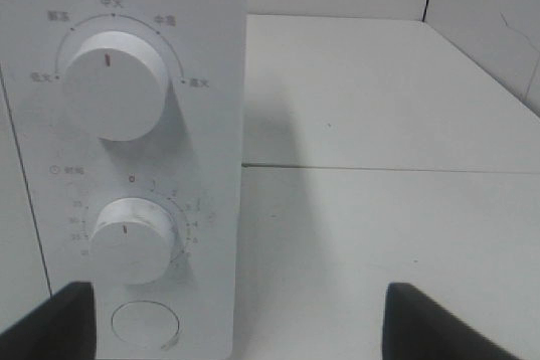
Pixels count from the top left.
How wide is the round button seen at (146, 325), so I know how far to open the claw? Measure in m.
0.04 meters
